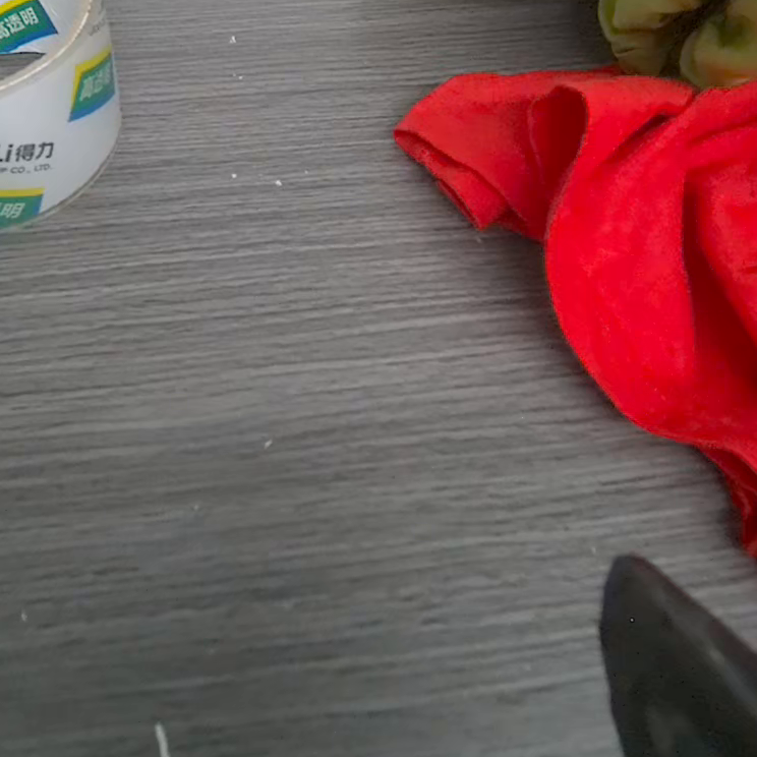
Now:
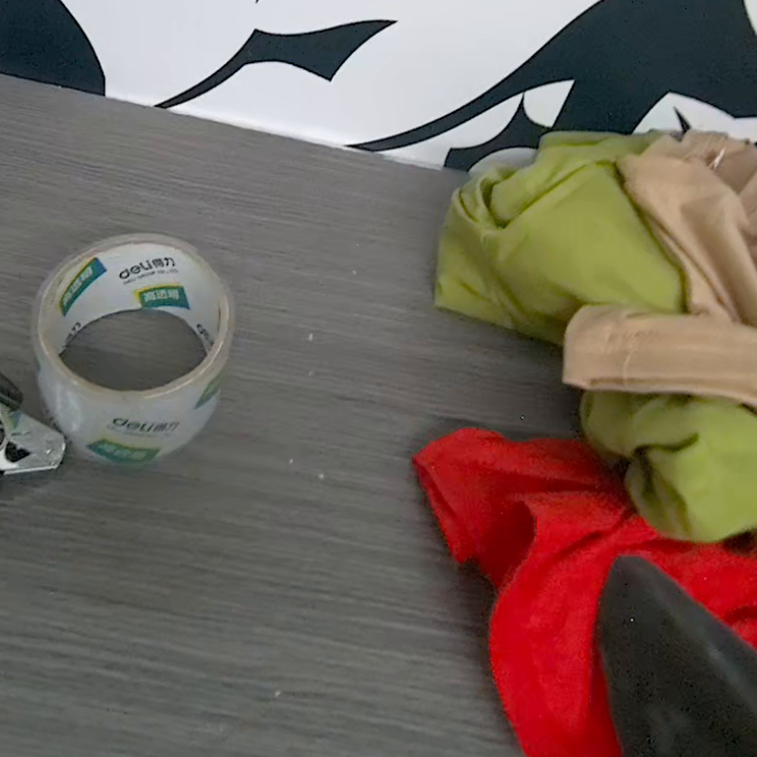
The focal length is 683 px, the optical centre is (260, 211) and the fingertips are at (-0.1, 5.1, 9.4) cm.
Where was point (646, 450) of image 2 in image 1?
out of view
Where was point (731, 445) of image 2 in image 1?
out of view
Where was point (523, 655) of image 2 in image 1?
[597, 302]
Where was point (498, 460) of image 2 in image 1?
[507, 94]
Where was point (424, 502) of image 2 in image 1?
[423, 176]
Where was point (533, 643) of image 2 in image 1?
[607, 283]
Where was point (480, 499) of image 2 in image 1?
[496, 139]
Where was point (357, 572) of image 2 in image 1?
[350, 276]
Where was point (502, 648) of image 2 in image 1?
[566, 300]
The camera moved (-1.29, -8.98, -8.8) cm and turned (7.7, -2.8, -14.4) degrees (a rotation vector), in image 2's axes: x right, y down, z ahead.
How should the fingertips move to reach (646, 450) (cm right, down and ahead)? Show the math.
In image 1: out of view, so can't triangulate
Depth: about 26.5 cm
Right of the camera: about 15.0 cm
Down from the camera: about 8.7 cm
From the fingertips = (right, down, depth) - fingertips = (15.0, 8.7, 26.5) - (-0.1, 5.1, 9.4) = (15.1, 3.6, 17.1) cm
Would closing now pinch that exact spot? no
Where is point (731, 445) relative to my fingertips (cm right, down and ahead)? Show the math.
In image 1: out of view, so can't triangulate
Depth: about 24.8 cm
Right of the camera: about 17.1 cm
Down from the camera: about 8.0 cm
From the fingertips = (right, down, depth) - fingertips = (17.1, 8.0, 24.8) - (-0.1, 5.1, 9.4) = (17.2, 2.9, 15.4) cm
Would closing now pinch that exact spot? no
